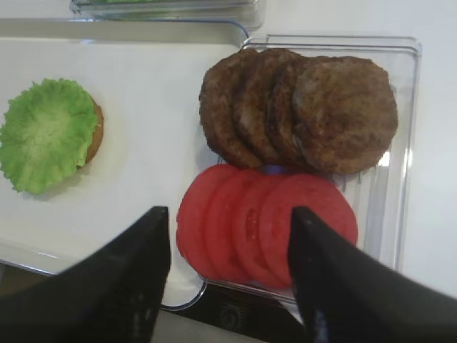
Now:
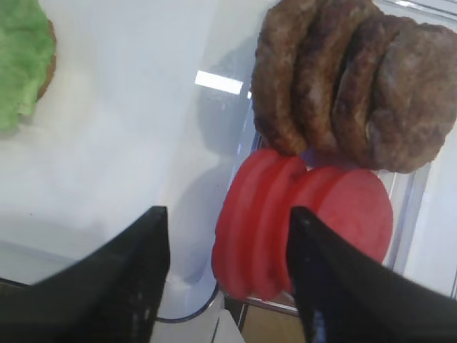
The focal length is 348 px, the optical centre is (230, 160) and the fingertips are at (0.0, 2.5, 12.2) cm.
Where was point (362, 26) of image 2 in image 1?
[278, 69]
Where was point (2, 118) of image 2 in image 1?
[67, 170]
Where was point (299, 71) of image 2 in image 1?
[233, 106]
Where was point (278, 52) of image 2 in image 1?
[210, 95]
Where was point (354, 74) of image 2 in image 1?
[273, 102]
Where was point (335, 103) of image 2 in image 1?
[267, 124]
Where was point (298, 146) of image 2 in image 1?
[250, 161]
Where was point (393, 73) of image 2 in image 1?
[299, 96]
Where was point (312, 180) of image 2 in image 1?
[260, 184]
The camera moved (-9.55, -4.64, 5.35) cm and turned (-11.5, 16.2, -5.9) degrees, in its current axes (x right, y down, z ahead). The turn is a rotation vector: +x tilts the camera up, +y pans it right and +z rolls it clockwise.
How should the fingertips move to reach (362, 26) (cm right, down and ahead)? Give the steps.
In image 1: (278, 69)
Lens distortion: small
Corrected for the turn = (278, 69) rotated by (11.5, -16.2, 5.9) degrees = (192, -10)
Disparity in x = 192 - 362 = -170 px
Pixels from centre = 192 - 230 = -38 px
Depth = (focal length · move right - pixels from centre · move ahead) / disparity = (348 · (-9.55) - (-38) · 5.35) / (-170) = (-3323.4 - (-203.3)) / (-170) = -3120.1 / (-170) = 18.4 cm
Right of the camera = (x - centre x) · depth / focal length = (362 - 230) · 18.4 / 348 = 7.0 cm
Down from the camera = (y - centre y) · depth / focal length = (26 - 160) · 18.4 / 348 = -7.1 cm
From the fingertips = (right, down, depth) - fingertips = (7.0, -7.1, 18.4) - (0.0, 2.5, 12.2) = (7.0, -9.6, 6.2) cm
Would the fingertips close on that exact spot? no
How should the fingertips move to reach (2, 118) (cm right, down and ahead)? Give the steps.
In image 1: (67, 170)
Lens distortion: small
Corrected for the turn = (67, 170) rotated by (11.5, -16.2, 5.9) degrees = (-78, 67)
Disparity in x = -78 - 2 = -80 px
Pixels from centre = -78 - 230 = -308 px
Depth = (focal length · move right - pixels from centre · move ahead) / disparity = (348 · (-9.55) - (-308) · 5.35) / (-80) = (-3323.4 - (-1647.8)) / (-80) = -1675.6 / (-80) = 20.9 cm
Right of the camera = (x - centre x) · depth / focal length = (2 - 230) · 20.9 / 348 = -13.7 cm
Down from the camera = (y - centre y) · depth / focal length = (118 - 160) · 20.9 / 348 = -2.5 cm
From the fingertips = (right, down, depth) - fingertips = (-13.7, -2.5, 20.9) - (0.0, 2.5, 12.2) = (-13.7, -5.0, 8.7) cm
Would the fingertips close on that exact spot? no
